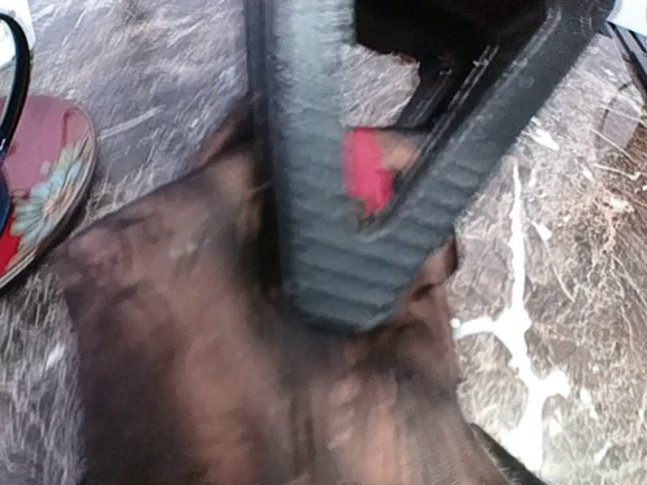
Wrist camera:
The surface at (249, 382) and the surface at (561, 406) are thirteen centimetres apart.
From where the picture was taken, the surface at (249, 382) is about five centimetres away.
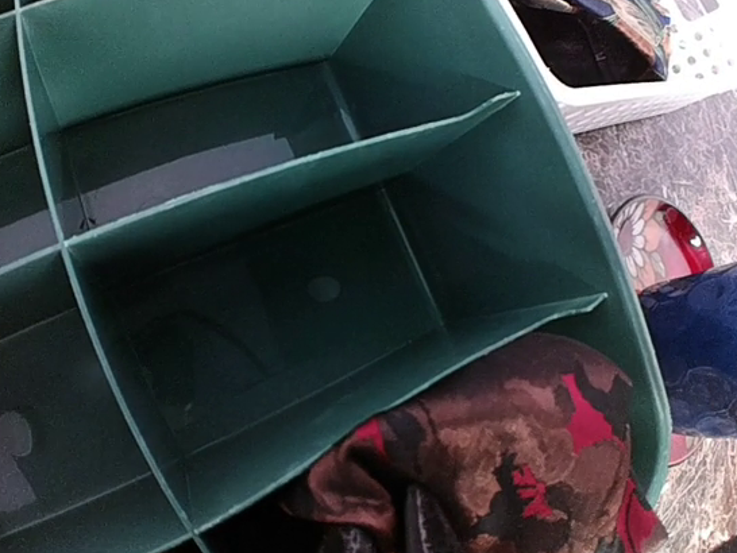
The surface at (325, 189) and the surface at (685, 221) are twenty-four centimetres apart.
From where the picture was taken, the surface at (305, 244) is about sixteen centimetres away.
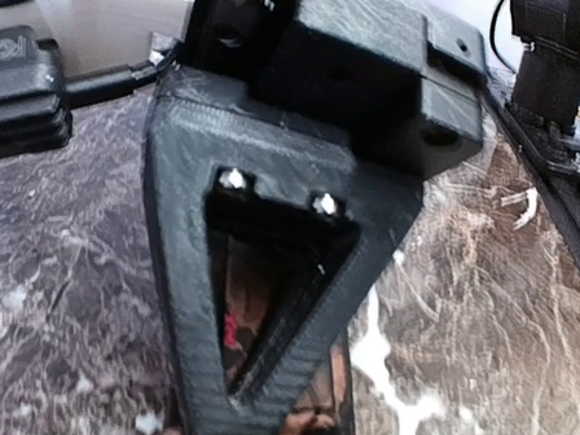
The surface at (537, 139) and the surface at (26, 262) are thirty-four centimetres apart.
From where the picture was taken, the surface at (71, 281) is about sixteen centimetres away.
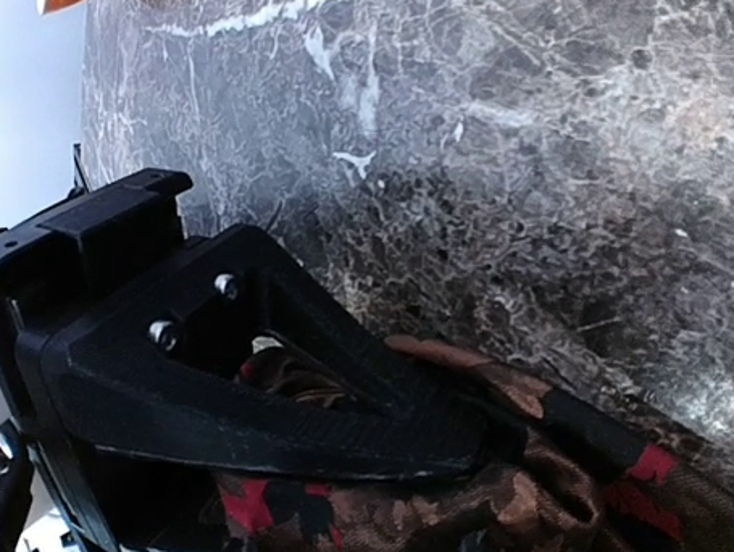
The surface at (71, 115) and the surface at (449, 302) are fifty-nine centimetres apart.
From where the picture was taken, the surface at (684, 239) is about seven centimetres away.
